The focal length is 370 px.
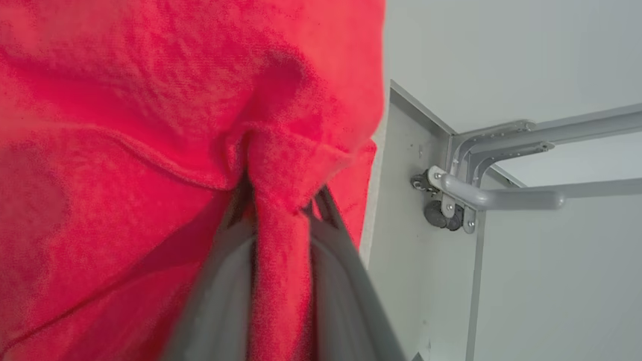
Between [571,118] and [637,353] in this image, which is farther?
[571,118]

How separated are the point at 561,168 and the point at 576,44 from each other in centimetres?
36.4

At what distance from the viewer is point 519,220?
90.7cm

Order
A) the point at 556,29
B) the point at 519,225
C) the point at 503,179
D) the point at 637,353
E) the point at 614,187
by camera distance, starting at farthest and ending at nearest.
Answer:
the point at 503,179 → the point at 519,225 → the point at 614,187 → the point at 637,353 → the point at 556,29

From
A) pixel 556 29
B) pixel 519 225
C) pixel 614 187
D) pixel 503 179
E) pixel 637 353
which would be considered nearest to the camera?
pixel 556 29

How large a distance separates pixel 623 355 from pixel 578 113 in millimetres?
460

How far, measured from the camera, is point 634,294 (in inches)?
27.49

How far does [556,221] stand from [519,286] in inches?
6.44

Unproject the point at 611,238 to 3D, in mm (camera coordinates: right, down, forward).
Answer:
(558, 110, 754)

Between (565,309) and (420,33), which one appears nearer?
(420,33)

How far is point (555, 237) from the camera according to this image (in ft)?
2.736

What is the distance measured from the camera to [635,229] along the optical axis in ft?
2.384

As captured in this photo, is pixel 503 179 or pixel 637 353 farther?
pixel 503 179

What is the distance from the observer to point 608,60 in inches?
25.56

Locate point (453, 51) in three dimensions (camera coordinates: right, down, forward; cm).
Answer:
(24.9, -24.4, 69.8)

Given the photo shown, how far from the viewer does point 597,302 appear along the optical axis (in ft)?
2.429

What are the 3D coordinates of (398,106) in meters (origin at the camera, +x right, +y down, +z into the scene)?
(0.178, -0.175, 0.859)

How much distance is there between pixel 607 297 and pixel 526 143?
13.50 inches

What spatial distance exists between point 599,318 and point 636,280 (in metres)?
0.095

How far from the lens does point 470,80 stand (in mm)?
765

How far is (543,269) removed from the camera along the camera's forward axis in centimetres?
83.5

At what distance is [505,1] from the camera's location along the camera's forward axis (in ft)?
1.883

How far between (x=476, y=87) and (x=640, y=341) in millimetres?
532
